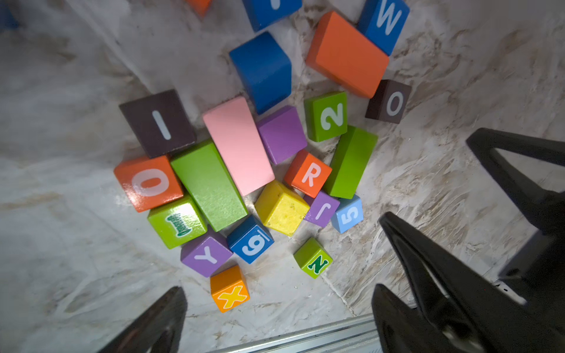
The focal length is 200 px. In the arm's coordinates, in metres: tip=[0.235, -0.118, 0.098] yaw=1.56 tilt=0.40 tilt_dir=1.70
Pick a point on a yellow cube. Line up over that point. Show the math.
Yellow cube: at (282, 209)
Spot straight below the gripper: (243, 216)
Error right in the image ≈ 0.027 m
Error up in the image ≈ 0.008 m
Image right, in the arm's axes = (cos(yaw), sin(yaw)) = (cos(1.56), sin(1.56)) = (0.011, 1.000)
Image up, in the arm's axes = (-sin(yaw), cos(yaw)) = (-1.000, 0.011)
Move = error right · image right + error up · image up = 0.027 · (0.011, 1.000) + 0.008 · (-1.000, 0.011) = (-0.008, 0.027) m
Target = tip + move = (0.235, -0.118) + (-0.008, 0.027) = (0.227, -0.091) m
Length of the move = √((-0.008)² + 0.027²) = 0.028 m
Already lined up (within 0.02 m)? 0.028 ≥ 0.02, so no
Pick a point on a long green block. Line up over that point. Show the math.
Long green block: at (350, 161)
Spot straight below the gripper: (243, 216)
Error right in the image ≈ 0.098 m
Error up in the image ≈ 0.030 m
Image right, in the arm's axes = (cos(yaw), sin(yaw)) = (cos(1.56), sin(1.56)) = (0.011, 1.000)
Image up, in the arm's axes = (-sin(yaw), cos(yaw)) = (-1.000, 0.011)
Move = error right · image right + error up · image up = 0.098 · (0.011, 1.000) + 0.030 · (-1.000, 0.011) = (-0.029, 0.098) m
Target = tip + move = (0.235, -0.118) + (-0.029, 0.098) = (0.206, -0.020) m
Length of the move = √((-0.029)² + 0.098²) = 0.102 m
Already lined up (within 0.02 m)? 0.102 ≥ 0.02, so no
